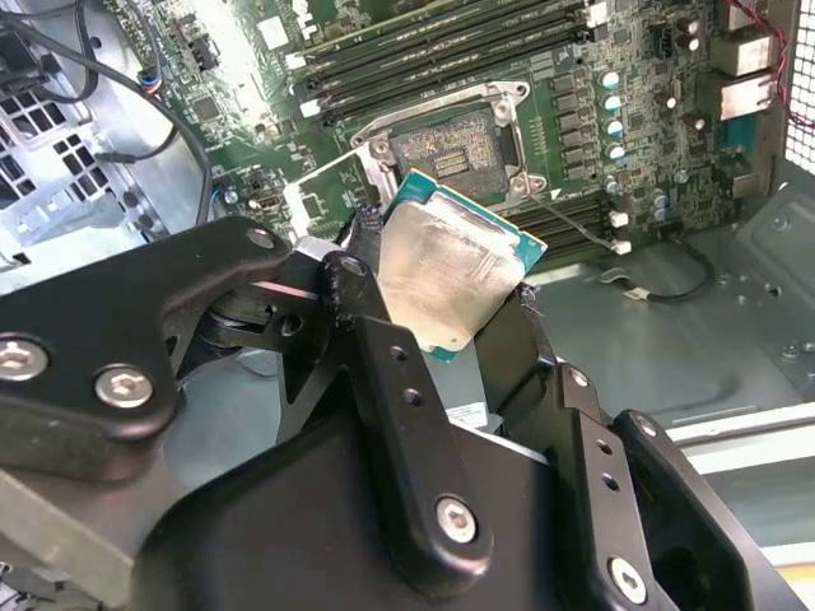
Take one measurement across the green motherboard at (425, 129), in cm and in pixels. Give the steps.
Actual span ≈ 30.8 cm
Edge pixels: (198, 129), (754, 129)
Span in the image = 754 - 198 = 556 px
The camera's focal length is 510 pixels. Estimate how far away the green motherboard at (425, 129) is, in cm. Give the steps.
Depth = focal length * actual span / span in the image = 510 * 30.8 / 556 = 28.3 cm
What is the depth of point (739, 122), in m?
0.269
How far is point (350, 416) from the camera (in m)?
0.079
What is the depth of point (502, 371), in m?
0.137
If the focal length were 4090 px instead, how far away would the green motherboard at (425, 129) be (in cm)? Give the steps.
Depth = focal length * actual span / span in the image = 4090 * 30.8 / 556 = 226.6 cm
